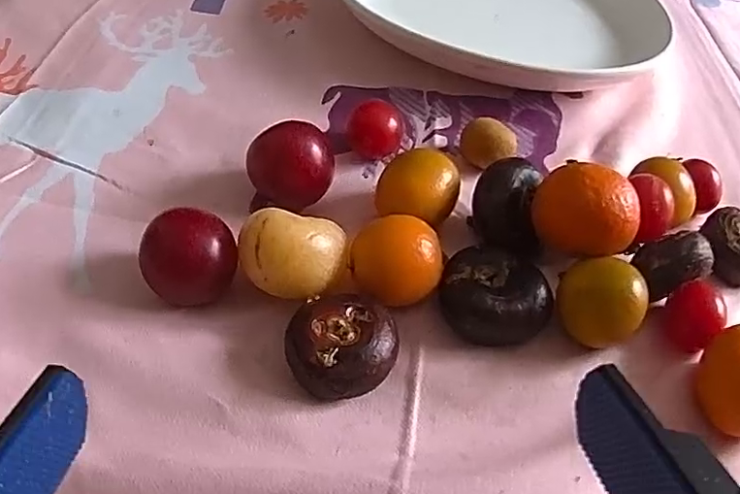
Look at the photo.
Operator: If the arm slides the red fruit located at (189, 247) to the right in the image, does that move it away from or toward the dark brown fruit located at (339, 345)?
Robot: toward
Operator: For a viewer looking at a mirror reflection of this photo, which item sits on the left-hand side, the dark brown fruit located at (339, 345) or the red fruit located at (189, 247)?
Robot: the dark brown fruit
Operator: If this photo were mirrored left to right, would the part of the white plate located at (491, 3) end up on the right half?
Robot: no
